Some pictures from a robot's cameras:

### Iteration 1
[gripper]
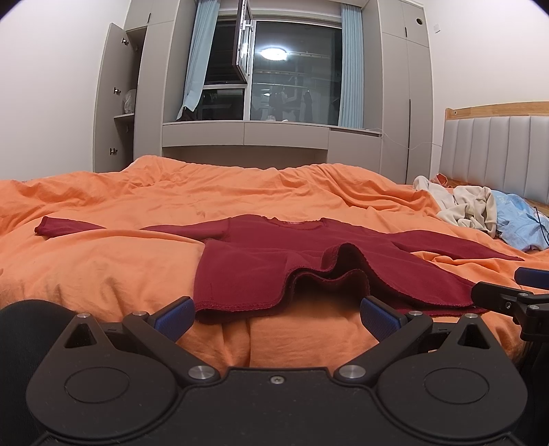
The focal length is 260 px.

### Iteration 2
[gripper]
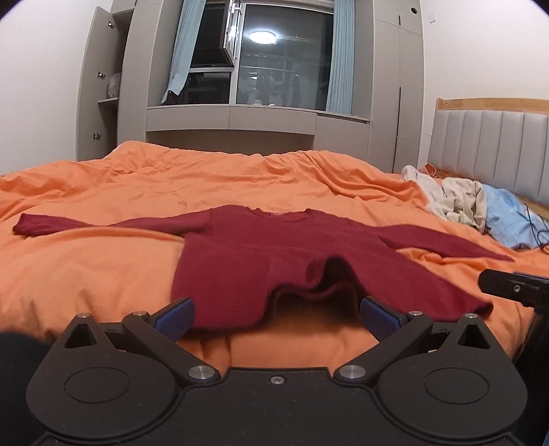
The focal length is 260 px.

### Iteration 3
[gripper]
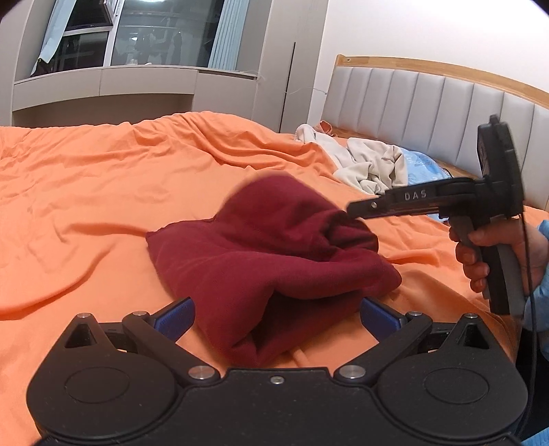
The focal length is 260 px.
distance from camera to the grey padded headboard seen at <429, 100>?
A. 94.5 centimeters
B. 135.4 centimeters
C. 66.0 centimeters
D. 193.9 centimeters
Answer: A
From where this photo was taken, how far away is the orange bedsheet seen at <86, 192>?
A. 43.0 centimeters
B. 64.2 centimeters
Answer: A
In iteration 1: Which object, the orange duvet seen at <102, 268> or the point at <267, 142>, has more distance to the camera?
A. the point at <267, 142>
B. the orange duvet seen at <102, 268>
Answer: A
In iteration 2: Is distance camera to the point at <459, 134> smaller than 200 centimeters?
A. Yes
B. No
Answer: A
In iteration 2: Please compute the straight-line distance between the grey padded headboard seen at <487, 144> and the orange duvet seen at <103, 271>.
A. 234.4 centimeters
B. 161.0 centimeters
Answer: B
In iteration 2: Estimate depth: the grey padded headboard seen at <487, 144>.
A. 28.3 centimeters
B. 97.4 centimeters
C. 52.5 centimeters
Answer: B
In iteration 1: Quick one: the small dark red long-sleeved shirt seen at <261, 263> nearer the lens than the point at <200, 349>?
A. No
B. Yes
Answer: A
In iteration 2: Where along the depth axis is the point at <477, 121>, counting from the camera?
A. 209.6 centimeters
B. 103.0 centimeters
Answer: B
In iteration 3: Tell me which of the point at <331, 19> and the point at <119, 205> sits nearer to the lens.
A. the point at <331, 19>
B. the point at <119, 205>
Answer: B
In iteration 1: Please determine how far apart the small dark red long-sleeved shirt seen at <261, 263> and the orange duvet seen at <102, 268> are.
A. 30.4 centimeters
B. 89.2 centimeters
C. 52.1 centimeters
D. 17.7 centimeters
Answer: D
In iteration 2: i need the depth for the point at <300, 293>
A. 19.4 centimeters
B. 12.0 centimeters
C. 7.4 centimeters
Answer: A
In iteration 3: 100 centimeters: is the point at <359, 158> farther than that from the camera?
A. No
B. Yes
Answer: A
